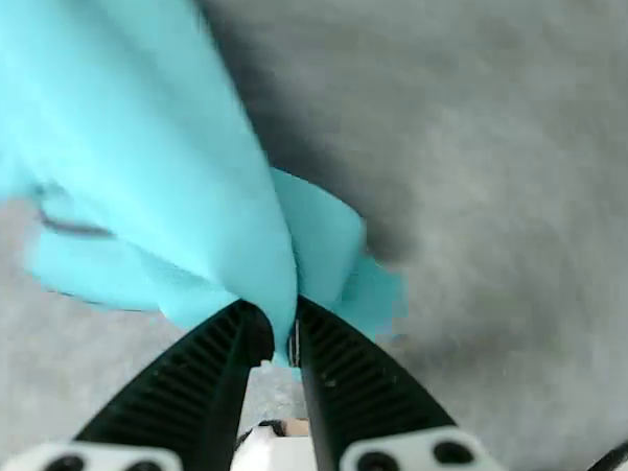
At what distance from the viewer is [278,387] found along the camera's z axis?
0.881 ft

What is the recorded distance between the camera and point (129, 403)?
0.286 feet

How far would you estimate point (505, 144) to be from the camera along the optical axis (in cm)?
21.6

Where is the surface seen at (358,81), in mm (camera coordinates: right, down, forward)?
(19, -66, 205)

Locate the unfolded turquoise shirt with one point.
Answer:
[183,172]

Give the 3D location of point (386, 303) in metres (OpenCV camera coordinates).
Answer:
(0.037, 0.035, 0.245)

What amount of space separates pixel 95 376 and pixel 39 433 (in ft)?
0.187

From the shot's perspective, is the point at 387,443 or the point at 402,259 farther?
the point at 402,259

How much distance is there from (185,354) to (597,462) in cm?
29.1

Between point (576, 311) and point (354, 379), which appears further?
point (576, 311)

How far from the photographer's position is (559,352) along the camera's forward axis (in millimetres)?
262

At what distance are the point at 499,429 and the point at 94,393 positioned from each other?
0.231 m

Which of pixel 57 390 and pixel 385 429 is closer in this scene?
pixel 385 429

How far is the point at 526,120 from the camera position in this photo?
0.694ft

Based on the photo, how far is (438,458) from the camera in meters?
0.076

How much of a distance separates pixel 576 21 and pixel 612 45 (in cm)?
2.0

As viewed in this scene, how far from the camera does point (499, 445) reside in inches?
11.14

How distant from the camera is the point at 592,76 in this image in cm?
20.5
